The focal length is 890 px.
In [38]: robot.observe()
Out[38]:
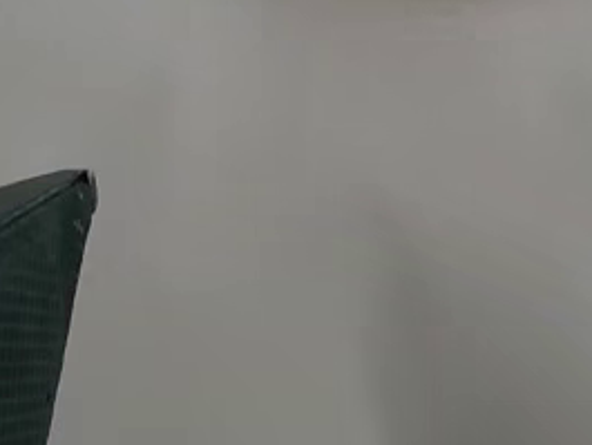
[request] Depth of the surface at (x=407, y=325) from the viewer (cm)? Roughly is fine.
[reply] Approximately 14 cm.
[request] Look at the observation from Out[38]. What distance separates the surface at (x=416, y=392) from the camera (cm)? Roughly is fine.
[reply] Approximately 13 cm.
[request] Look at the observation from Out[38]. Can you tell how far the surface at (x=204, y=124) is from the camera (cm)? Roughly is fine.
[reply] Approximately 16 cm.
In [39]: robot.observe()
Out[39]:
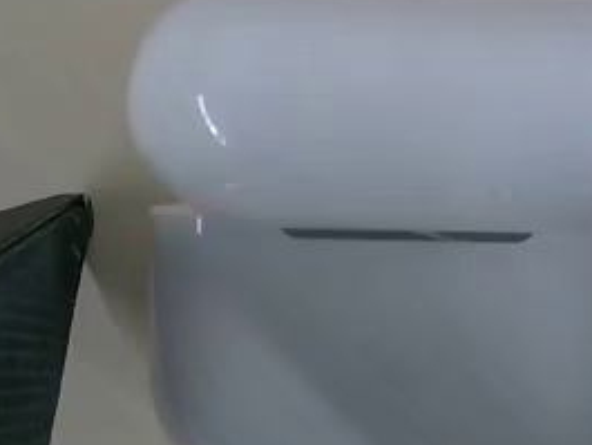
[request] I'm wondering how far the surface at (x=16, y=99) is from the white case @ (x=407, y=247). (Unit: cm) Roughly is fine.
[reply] Approximately 5 cm.
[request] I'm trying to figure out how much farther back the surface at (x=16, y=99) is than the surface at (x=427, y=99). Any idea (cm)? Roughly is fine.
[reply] Approximately 3 cm.
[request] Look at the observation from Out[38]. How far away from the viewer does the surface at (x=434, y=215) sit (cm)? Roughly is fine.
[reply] Approximately 15 cm.
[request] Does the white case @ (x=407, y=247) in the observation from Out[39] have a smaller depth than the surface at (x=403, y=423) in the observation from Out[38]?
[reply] Yep.
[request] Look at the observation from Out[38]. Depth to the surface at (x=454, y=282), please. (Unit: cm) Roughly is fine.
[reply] Approximately 14 cm.
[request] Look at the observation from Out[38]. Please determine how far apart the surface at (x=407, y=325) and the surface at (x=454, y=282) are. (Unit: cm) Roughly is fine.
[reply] Approximately 1 cm.
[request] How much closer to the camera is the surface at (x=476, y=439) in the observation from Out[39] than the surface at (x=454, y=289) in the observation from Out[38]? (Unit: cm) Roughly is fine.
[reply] 5 cm.
